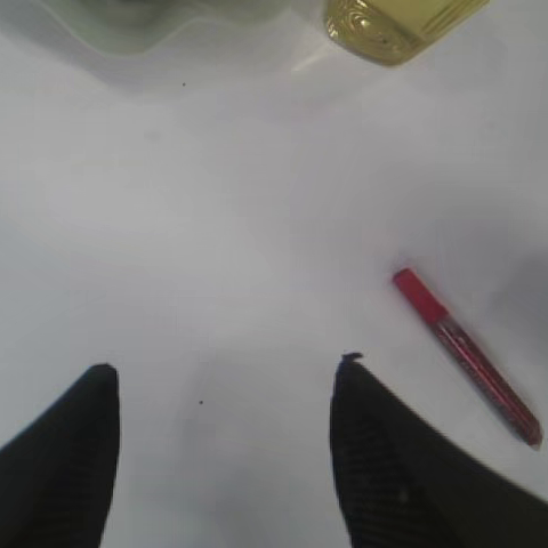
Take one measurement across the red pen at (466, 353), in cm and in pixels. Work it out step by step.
Actual size ≈ 13.2 cm
Endpoints: (398, 271), (541, 442)
Apparent size = √((541 - 398)² + (442 - 271)²) = 223 px
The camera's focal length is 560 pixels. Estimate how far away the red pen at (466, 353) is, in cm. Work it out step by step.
Distance = focal length × actual size / apparent size = 560 × 13.2 / 223 = 33.1 cm
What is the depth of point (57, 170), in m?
0.30
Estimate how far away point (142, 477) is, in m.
0.30
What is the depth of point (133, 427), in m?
0.30
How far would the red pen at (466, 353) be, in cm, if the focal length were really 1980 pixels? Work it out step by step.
Distance = focal length × actual size / apparent size = 1980 × 13.2 / 223 = 117.2 cm
